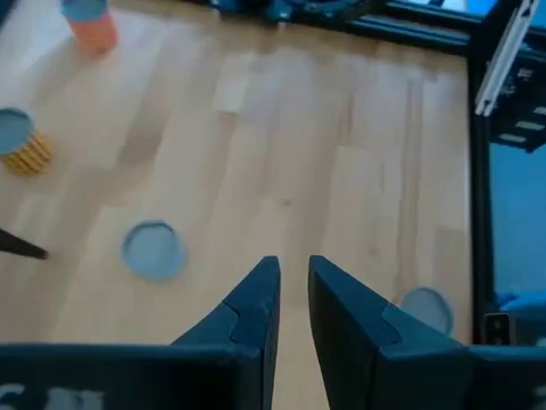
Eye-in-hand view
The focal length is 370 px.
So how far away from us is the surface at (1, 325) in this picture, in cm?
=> Estimated at 39.1 cm.
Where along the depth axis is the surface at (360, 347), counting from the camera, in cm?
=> Around 6.5 cm.
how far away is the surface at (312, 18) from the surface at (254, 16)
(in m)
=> It comes to 0.092 m.
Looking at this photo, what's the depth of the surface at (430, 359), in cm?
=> Estimated at 4.4 cm.
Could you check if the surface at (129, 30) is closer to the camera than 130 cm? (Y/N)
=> Y
